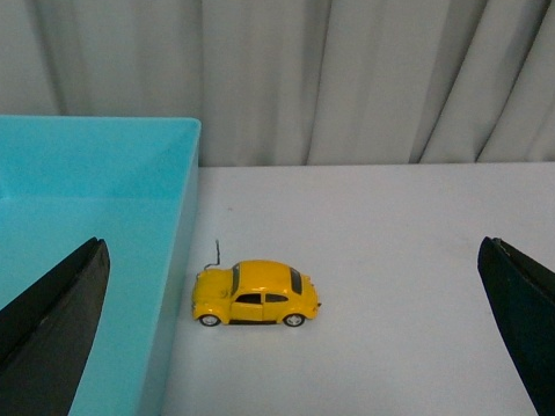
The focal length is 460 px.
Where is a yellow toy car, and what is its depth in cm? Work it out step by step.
Position in the image: (260, 291)
Endpoints: (192, 293), (316, 293)
Span in pixels = 316 − 192 = 124 px
Real span ≈ 10.2 cm
Distance = focal length × real span ÷ span in pixels = 460 × 10.2 ÷ 124 = 37.8 cm
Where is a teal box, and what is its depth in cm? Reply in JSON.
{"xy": [5, 198], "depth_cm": 51.0}
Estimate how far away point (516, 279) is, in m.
0.088
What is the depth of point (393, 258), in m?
0.449
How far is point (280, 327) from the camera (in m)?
0.379
